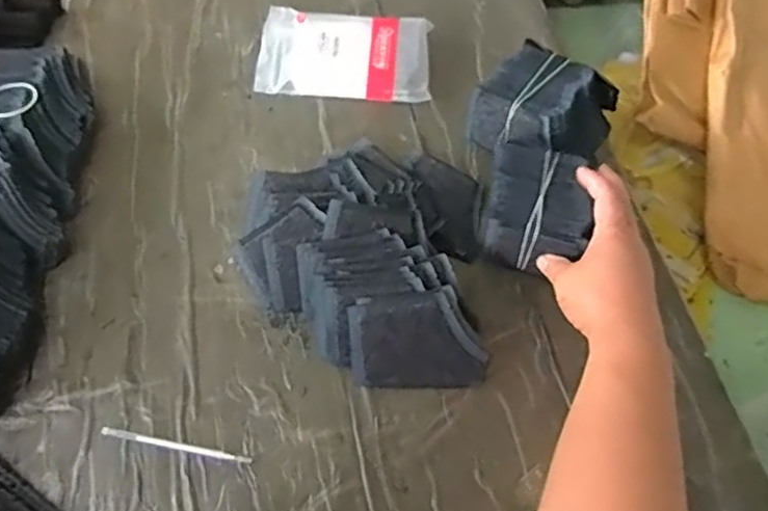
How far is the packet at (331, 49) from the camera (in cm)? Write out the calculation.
Edge pixels: (259, 49), (429, 60)
True span across the view ≈ 17.7 cm
Apparent span = √((429 - 259)² + (60 - 49)²) = 170 px
Focal length ≈ 640 px
Depth = focal length × true span / apparent span = 640 × 17.7 / 170 = 66.6 cm
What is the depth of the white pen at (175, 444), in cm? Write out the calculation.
Edge pixels: (100, 430), (252, 462)
True span across the view ≈ 11.5 cm
Apparent span = √((252 - 100)² + (462 - 430)²) = 155 px
Depth = focal length × true span / apparent span = 640 × 11.5 / 155 = 47.5 cm
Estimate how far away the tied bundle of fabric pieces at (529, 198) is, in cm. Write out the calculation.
Edge pixels: (533, 143), (533, 273)
True span across the view ≈ 10.9 cm
Apparent span = 273 - 143 = 130 px
Depth = focal length × true span / apparent span = 640 × 10.9 / 130 = 53.7 cm
